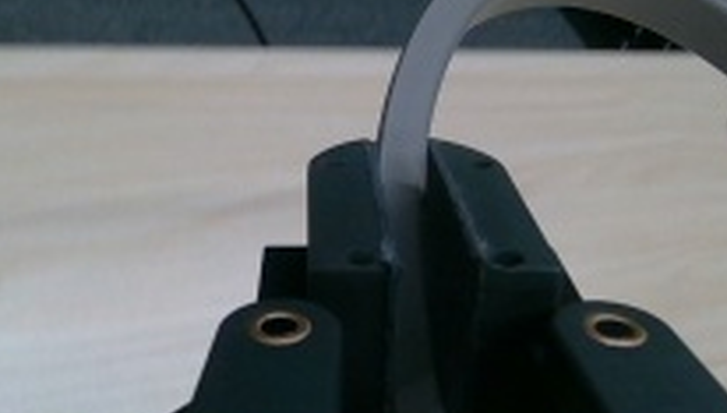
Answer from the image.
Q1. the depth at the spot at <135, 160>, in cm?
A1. Depth: 36.9 cm.

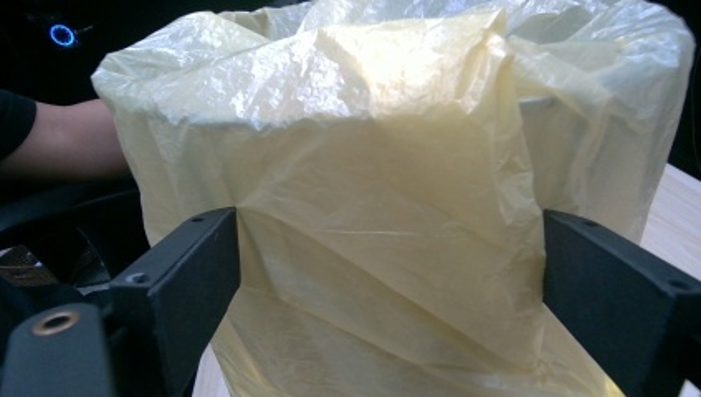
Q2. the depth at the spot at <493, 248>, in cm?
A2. Depth: 9.5 cm.

